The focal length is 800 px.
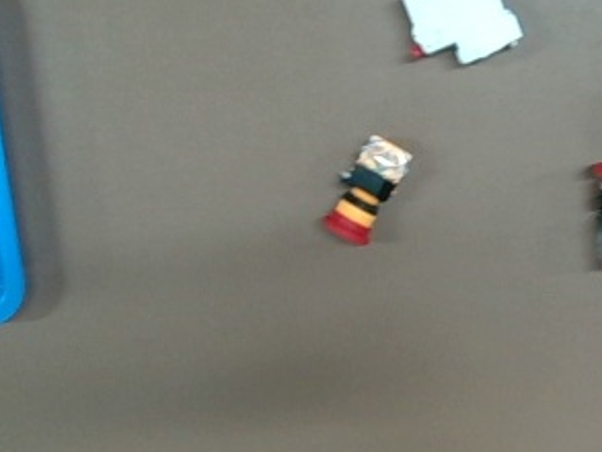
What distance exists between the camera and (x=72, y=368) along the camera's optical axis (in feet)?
2.21

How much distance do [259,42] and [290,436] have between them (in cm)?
31.2

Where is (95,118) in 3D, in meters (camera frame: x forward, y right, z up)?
(0.636, -0.150, 0.079)

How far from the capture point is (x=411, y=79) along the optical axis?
590mm

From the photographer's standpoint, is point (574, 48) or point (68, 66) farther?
point (68, 66)

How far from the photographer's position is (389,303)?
621 millimetres

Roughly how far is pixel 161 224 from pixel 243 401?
156mm

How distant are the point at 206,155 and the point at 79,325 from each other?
0.17 m

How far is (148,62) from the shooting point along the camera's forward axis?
62.2cm

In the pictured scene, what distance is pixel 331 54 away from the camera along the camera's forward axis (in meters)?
0.60

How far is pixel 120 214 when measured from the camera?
0.65m

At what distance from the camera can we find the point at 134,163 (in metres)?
0.64

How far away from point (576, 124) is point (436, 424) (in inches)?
10.31

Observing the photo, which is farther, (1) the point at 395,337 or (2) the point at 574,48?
(1) the point at 395,337

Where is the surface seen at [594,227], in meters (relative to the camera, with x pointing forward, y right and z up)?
(0.584, 0.224, 0.000)

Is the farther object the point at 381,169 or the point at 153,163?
the point at 153,163

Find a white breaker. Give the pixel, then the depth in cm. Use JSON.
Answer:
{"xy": [459, 1], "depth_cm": 54.3}

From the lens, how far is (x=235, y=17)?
0.60 meters
